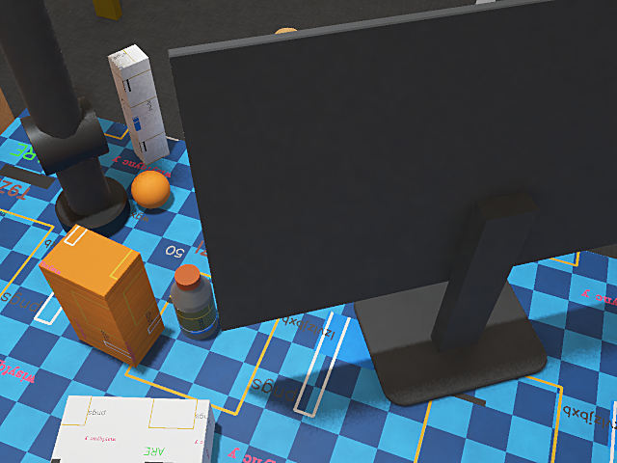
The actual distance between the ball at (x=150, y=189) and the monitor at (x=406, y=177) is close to 19.0 inches.
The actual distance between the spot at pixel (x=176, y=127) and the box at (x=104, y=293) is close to 54.5 inches.
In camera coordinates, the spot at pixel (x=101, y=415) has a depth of 27.9 inches.
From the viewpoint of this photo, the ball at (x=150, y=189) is 36.6 inches away.
